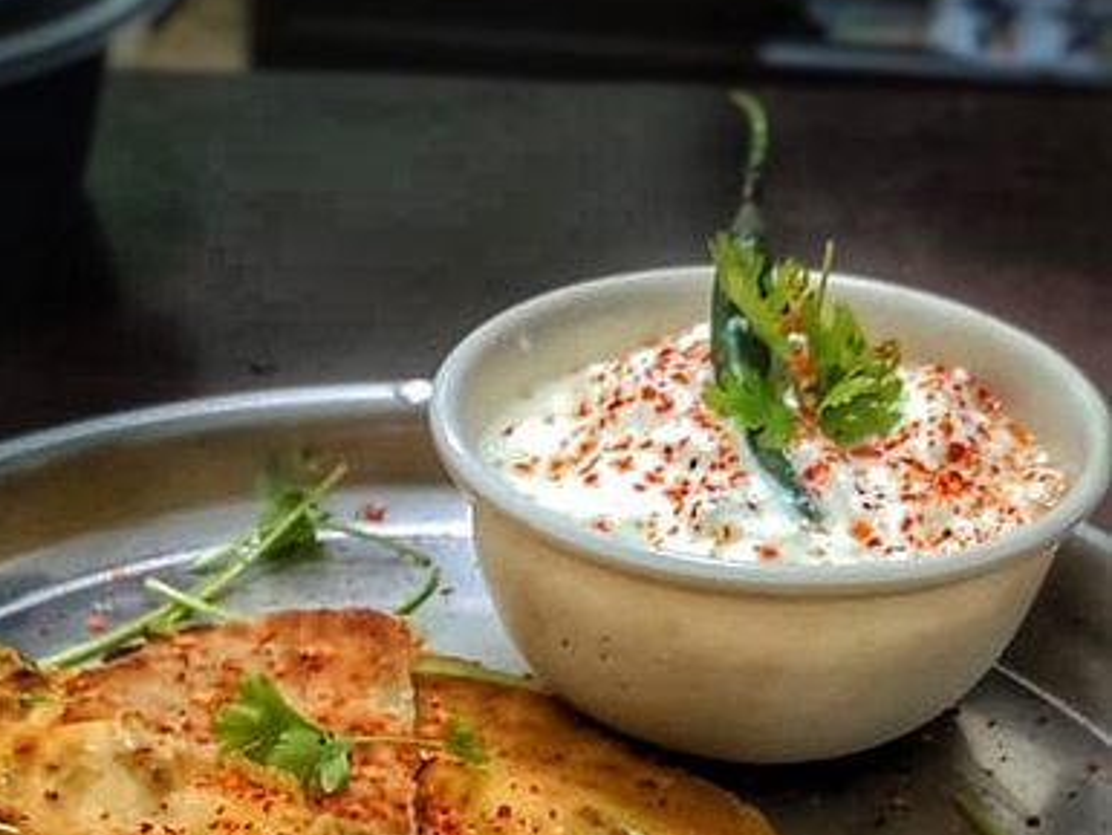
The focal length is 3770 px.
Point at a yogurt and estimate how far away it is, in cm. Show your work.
Position in the image: (735, 504)
Edge pixels: (486, 443), (1064, 486)
Apparent span = sqrt((1064 - 486)^2 + (486 - 443)^2) = 580 px
Real span: about 9.7 cm
Depth = focal length * real span / apparent span = 3770 * 9.7 / 580 = 63.0 cm
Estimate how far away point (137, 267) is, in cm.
83.1
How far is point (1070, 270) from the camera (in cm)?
83.2
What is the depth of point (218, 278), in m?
0.824
